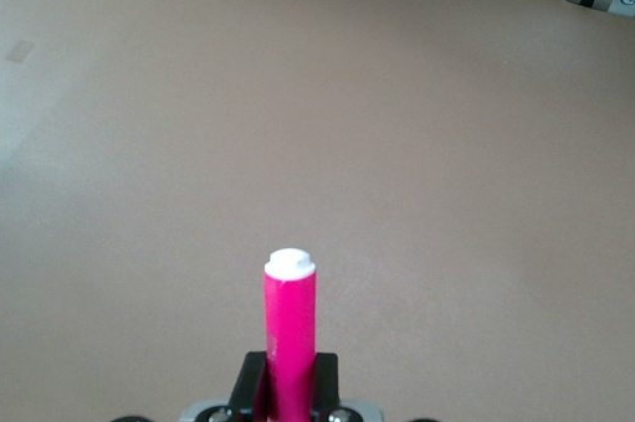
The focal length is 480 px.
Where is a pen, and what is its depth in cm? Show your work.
Pixel: (290, 382)
Edge pixels: (269, 377), (313, 377)
Size in the image = 313 − 269 = 44 px
Real size ≈ 1.3 cm
Distance from the camera = focal length × real size ÷ size in the image = 480 × 1.3 ÷ 44 = 14.2 cm
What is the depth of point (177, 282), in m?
0.38
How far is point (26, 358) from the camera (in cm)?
36.7
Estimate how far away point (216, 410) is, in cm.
12.0
